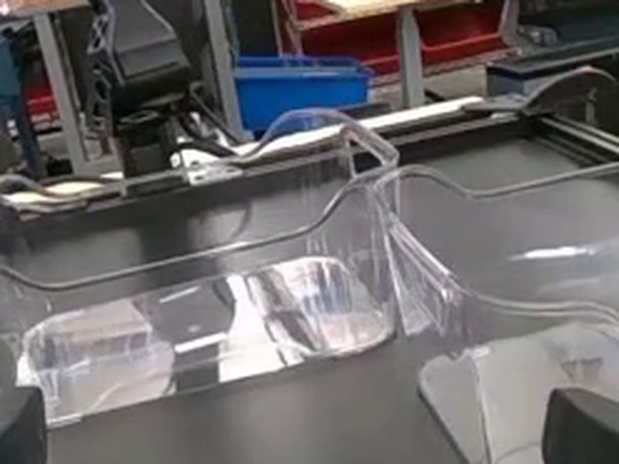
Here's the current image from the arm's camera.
**Quick one: depth of the spot at x=165, y=452? (Unit: inches) Leave out the unit.**
15.5

**Please compute the straight-line distance between the spot at x=123, y=352 and the spot at x=557, y=442. (Unit: inches) Leave out the unit.**
14.9

**Find the distance between the spot at x=118, y=345 and the camera. (Unit: inches) Leave out the unit.**
18.0

**Looking at this photo, what's the depth of the spot at x=517, y=168? (Unit: inches) Leave out the unit.**
28.3

**depth check: the spot at x=123, y=397 beyond the spot at x=453, y=8?**
Nope.

**What's the as-the-crow-flies distance from the spot at x=517, y=168 to the spot at x=165, y=452? (Unit: inches) Leave out the unit.**
17.3

**What's the depth of the spot at x=557, y=442 in this frame? (Unit: inches) Leave out the unit.**
4.2

